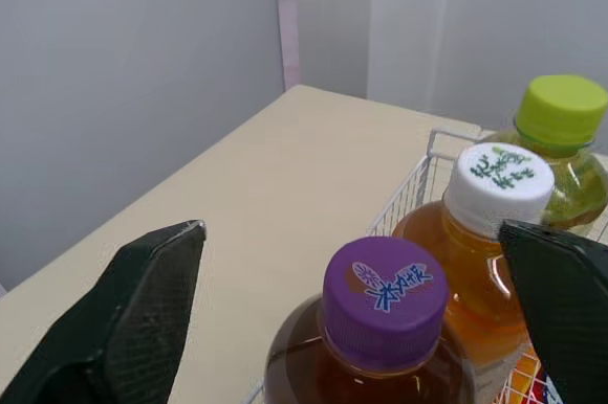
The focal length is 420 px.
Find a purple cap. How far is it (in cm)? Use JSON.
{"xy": [384, 288], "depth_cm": 9.3}
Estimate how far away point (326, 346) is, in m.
0.10
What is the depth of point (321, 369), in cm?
10.6
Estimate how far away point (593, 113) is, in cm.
15.4
